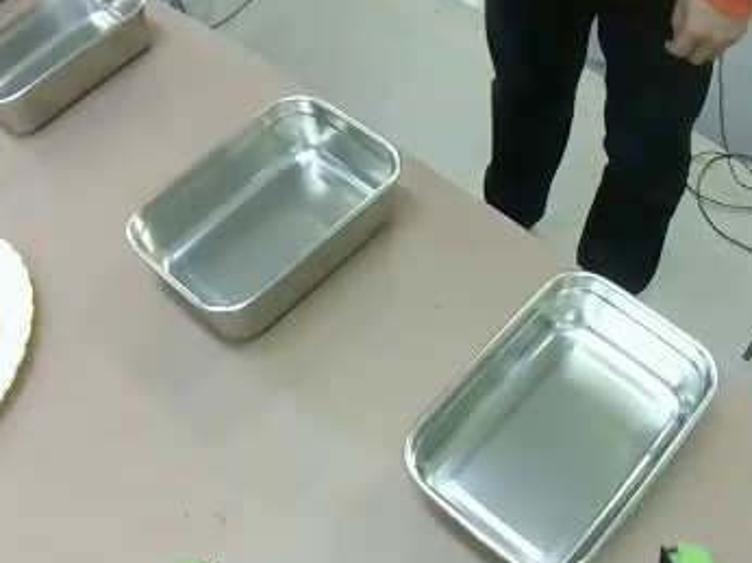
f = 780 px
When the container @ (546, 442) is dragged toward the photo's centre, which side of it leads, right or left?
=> Left
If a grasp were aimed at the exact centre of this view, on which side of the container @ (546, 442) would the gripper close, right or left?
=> Left
